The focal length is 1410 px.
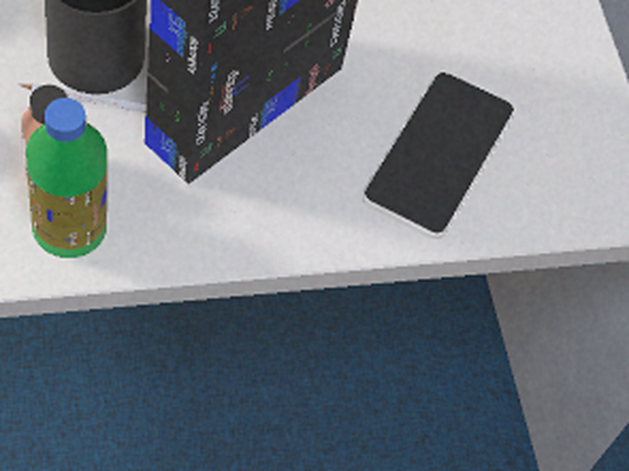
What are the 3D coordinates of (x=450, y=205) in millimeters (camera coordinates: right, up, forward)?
(113, 25, 1193)

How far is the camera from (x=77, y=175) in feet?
3.396

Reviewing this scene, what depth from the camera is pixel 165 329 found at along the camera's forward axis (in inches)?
70.84

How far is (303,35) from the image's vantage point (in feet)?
3.765

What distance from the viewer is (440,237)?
118.2 centimetres

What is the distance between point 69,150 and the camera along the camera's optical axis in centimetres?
102.3

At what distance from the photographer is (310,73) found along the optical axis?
3.984 feet

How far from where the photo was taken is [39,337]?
5.804ft

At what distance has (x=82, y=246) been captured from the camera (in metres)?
1.118

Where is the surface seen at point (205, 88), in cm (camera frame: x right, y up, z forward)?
(-8.3, 11.3, 107.5)

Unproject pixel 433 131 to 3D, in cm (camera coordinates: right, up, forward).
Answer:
(10.2, 9.0, 123.1)

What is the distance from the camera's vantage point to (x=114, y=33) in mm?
1151
